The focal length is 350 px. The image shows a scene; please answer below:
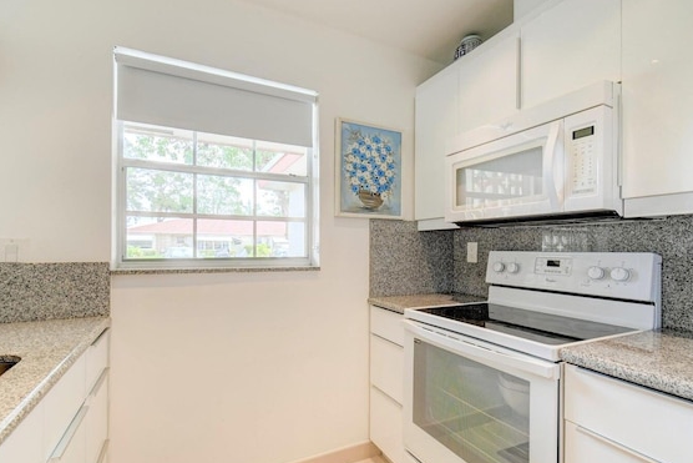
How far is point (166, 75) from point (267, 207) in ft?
2.53

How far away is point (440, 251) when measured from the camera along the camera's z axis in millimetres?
2304

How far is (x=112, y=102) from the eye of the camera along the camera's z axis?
5.31 ft

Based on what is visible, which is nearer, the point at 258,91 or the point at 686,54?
the point at 686,54

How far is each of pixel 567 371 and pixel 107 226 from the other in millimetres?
1839

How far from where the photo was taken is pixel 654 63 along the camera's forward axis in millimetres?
1094

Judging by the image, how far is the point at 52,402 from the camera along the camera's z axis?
867 millimetres

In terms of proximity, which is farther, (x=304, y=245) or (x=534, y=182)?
(x=304, y=245)

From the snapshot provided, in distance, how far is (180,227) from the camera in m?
1.78

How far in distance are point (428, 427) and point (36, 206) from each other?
1.88m

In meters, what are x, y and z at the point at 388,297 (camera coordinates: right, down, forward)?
(0.26, 0.40, 2.10)

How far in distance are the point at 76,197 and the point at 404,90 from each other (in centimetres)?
183

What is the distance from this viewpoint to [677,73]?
3.42 ft

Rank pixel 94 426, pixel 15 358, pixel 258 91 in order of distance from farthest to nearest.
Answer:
1. pixel 258 91
2. pixel 94 426
3. pixel 15 358

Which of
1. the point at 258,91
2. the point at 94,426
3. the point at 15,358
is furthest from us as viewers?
the point at 258,91

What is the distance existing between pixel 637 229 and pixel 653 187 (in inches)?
14.5

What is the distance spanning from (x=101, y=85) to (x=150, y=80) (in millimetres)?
194

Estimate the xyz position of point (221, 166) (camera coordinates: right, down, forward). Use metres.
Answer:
(-0.65, -0.34, 1.88)

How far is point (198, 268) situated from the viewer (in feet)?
5.67

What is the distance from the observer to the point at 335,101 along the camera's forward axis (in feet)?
6.74

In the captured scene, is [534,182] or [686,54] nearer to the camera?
[686,54]

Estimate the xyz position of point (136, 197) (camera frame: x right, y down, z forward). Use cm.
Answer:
(-98, -15, 171)

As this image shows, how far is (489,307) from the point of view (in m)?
1.75
